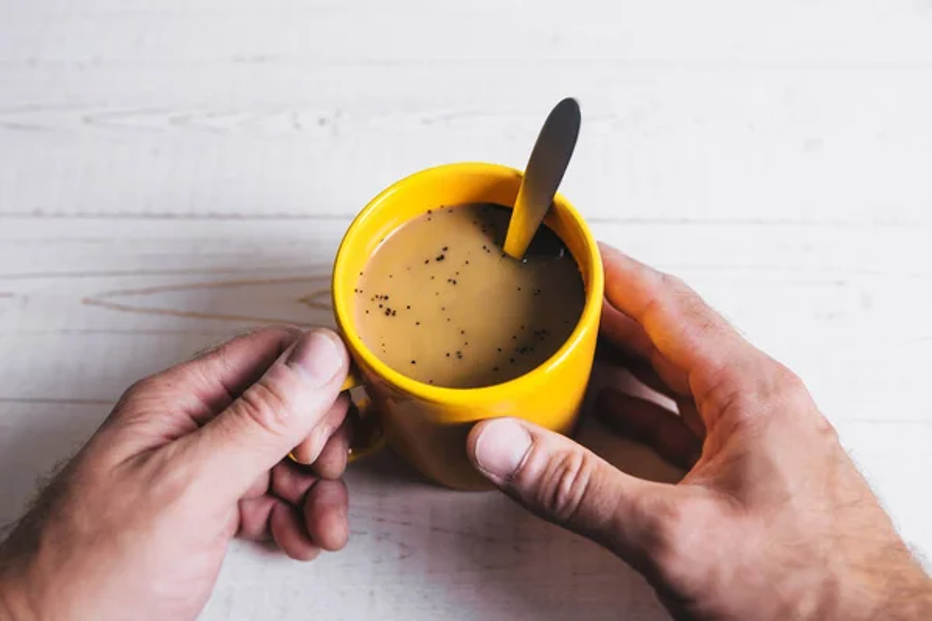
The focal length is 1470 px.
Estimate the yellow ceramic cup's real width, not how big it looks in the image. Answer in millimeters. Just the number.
76
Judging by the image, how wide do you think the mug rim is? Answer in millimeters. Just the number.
78
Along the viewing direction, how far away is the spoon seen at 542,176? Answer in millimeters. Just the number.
441
